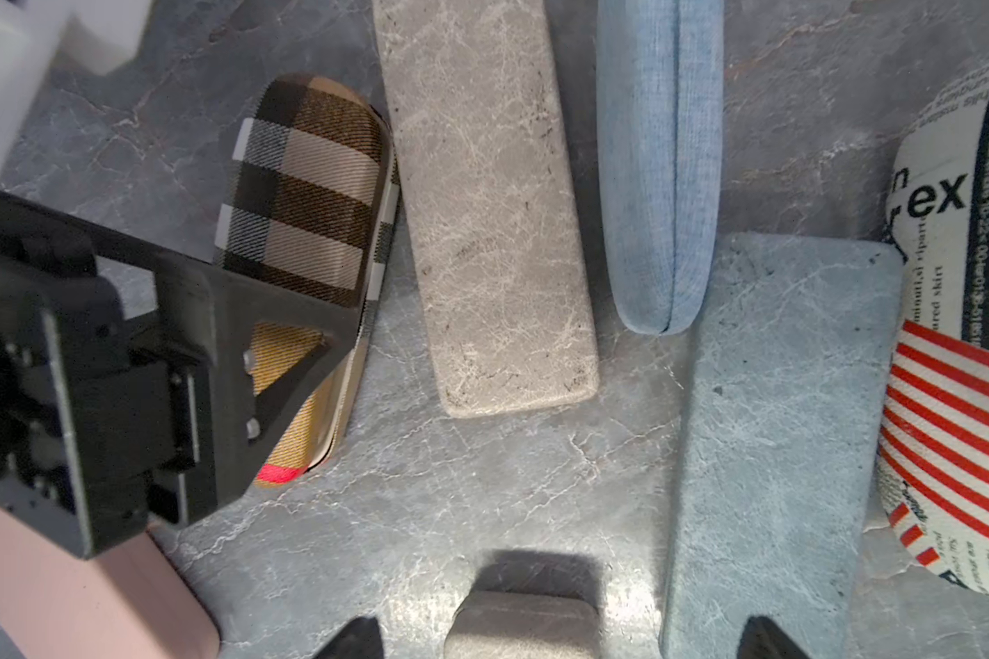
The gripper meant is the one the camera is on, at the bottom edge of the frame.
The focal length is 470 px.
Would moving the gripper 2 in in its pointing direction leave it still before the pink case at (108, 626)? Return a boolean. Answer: True
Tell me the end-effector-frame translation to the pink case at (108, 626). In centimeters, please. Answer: It's 21.8 cm left, 11.3 cm down and 8.9 cm forward.
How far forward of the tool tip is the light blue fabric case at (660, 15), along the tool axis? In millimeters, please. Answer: About 109 mm, forward only.
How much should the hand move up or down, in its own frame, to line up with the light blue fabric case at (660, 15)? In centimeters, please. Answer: Shift 11.7 cm up.
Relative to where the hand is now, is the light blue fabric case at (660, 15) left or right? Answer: Should be right.
